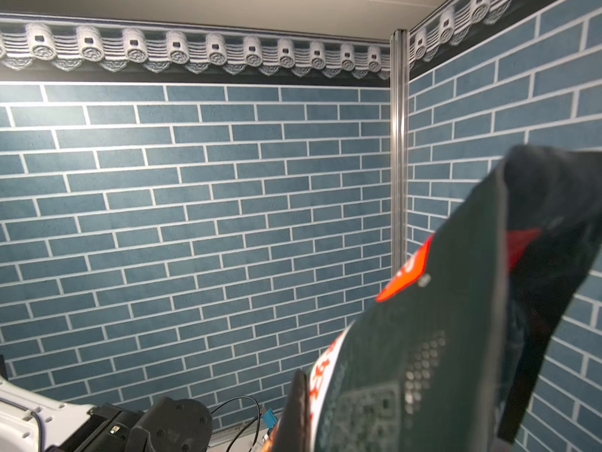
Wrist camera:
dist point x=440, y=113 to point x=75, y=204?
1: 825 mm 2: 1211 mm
1
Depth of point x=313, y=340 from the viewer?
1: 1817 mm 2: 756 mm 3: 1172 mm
2
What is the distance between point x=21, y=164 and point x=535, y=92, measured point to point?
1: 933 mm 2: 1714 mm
1
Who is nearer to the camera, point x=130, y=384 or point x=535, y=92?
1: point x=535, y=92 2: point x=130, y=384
1
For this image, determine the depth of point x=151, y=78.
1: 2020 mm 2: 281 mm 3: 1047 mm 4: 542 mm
4
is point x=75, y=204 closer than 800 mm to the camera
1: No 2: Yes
2
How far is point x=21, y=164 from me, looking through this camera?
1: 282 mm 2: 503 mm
2
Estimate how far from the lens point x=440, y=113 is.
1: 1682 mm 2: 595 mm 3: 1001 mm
2
